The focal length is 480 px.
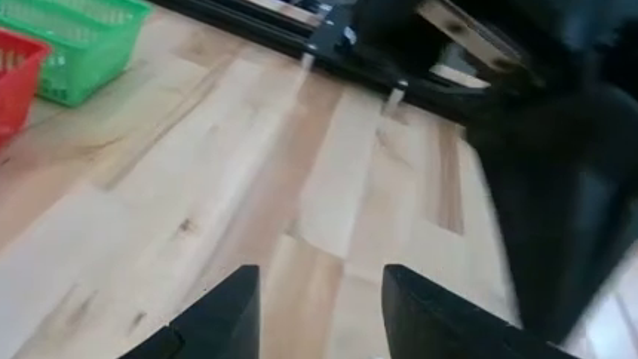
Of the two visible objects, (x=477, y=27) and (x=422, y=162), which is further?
(x=422, y=162)

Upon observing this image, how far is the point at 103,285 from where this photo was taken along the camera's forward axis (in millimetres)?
239

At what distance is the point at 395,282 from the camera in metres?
0.097

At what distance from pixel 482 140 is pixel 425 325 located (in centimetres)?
12.1

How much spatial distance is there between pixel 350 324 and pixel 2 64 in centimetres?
27.7

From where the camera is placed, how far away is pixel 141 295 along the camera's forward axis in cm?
24.2

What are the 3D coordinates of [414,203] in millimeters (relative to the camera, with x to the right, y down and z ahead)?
(78, 21, 402)

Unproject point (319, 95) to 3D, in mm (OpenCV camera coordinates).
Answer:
(0, -87, 509)

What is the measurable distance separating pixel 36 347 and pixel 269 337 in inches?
4.39

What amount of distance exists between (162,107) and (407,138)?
0.241 m

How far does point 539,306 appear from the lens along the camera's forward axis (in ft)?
0.522

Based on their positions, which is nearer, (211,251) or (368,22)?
(368,22)

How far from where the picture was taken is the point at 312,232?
13.00 inches

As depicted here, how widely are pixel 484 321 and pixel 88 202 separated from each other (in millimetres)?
263

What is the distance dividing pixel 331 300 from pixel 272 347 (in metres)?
0.053

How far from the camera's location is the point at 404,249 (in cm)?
34.7

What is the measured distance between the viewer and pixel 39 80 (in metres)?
0.336

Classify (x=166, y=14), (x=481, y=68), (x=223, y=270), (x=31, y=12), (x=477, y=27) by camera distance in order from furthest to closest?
(x=166, y=14) → (x=31, y=12) → (x=223, y=270) → (x=481, y=68) → (x=477, y=27)

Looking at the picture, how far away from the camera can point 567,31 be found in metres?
0.144

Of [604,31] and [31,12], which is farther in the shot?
[31,12]

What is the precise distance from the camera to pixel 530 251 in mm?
164

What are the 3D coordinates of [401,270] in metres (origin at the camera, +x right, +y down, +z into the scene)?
(0.017, 0.020, 0.104)

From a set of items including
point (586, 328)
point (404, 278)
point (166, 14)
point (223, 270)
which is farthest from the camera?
point (166, 14)
